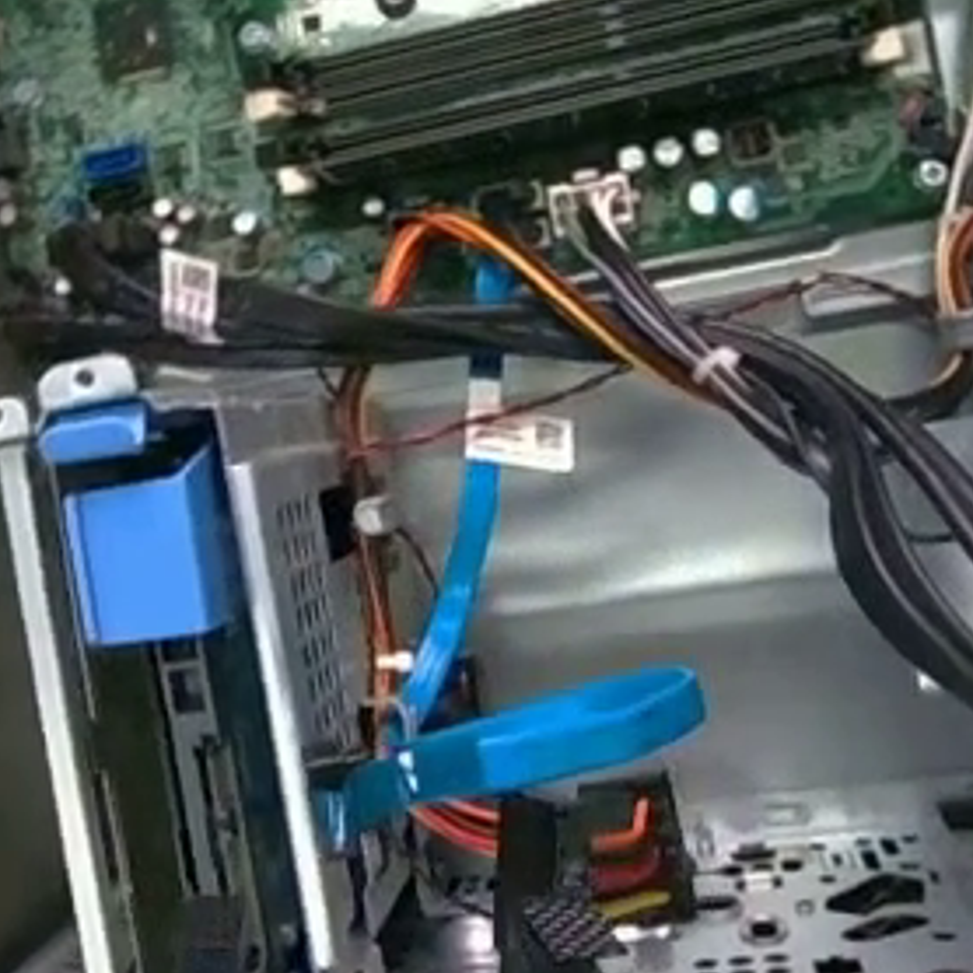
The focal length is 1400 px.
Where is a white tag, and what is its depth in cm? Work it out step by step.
Pixel: (519, 442)
Opposite edges: (467, 444), (572, 444)
Size in the image = 572 − 467 = 105 px
Physical size ≈ 2.4 cm
Depth = focal length × physical size / size in the image = 1400 × 2.4 / 105 = 32.0 cm
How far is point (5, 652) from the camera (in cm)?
35.6
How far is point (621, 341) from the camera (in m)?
0.294
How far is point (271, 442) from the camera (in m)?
0.266
